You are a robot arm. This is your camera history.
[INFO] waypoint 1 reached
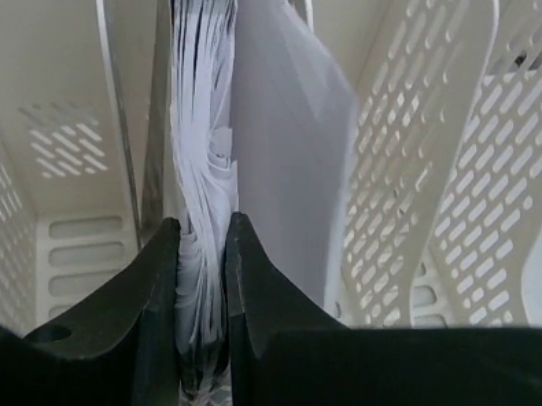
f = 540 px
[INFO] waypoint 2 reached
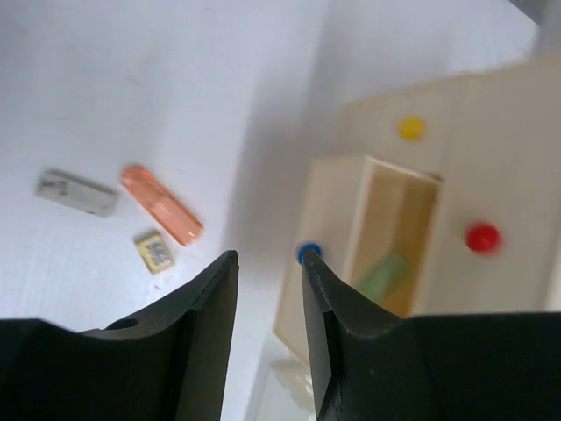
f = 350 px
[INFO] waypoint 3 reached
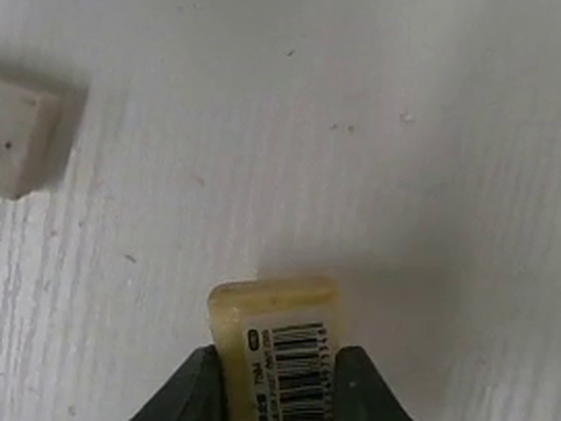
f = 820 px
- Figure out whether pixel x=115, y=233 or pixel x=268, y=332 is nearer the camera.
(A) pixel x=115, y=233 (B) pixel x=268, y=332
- B
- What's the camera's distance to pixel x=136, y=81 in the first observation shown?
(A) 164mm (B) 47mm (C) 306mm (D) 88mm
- C
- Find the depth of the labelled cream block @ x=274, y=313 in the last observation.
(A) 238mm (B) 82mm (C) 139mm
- C
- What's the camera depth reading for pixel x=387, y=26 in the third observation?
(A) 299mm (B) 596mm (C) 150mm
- C
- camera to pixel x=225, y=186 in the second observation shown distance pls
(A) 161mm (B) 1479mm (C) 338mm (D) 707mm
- C
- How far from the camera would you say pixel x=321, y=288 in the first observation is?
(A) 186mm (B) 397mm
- A
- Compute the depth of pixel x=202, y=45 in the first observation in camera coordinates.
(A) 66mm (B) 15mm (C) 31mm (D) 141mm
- D
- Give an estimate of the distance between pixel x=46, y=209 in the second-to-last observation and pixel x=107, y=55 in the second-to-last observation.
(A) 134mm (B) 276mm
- A
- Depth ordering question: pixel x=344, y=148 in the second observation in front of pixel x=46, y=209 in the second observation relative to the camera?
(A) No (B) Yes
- A
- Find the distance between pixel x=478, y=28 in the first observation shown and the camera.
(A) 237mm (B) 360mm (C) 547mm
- A
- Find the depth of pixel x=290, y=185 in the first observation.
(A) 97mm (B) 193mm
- B
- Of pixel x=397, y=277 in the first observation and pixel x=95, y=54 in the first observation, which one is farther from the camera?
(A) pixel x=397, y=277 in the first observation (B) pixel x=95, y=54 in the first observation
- A
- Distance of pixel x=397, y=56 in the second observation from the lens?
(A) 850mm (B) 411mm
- B
